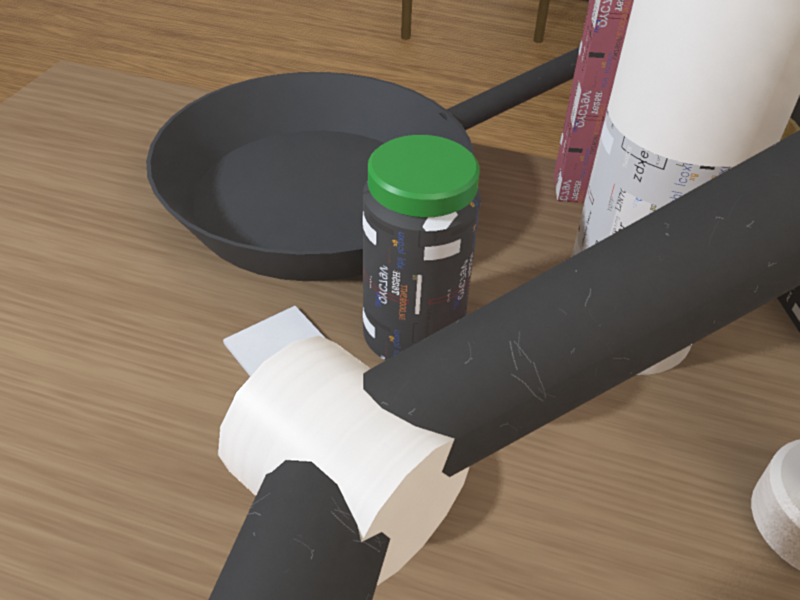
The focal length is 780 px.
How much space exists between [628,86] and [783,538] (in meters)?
0.238

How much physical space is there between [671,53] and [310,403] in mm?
245

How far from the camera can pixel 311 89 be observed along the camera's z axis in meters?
0.662

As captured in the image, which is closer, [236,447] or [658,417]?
[236,447]

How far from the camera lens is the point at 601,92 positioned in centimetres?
54.7

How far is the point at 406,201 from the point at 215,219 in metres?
0.231

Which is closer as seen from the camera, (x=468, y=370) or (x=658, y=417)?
(x=468, y=370)

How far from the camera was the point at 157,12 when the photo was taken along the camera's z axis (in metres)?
2.276

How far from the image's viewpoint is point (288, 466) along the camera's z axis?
0.214 metres

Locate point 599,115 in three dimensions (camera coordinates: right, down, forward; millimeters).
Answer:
(144, -133, 560)

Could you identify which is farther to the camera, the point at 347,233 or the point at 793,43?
the point at 347,233

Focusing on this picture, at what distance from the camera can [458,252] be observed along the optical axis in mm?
421

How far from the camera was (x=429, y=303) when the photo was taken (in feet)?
1.440

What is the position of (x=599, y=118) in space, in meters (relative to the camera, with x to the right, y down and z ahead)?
(0.144, -0.131, 0.561)

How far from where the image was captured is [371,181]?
0.406m

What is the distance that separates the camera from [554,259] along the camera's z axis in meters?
0.563
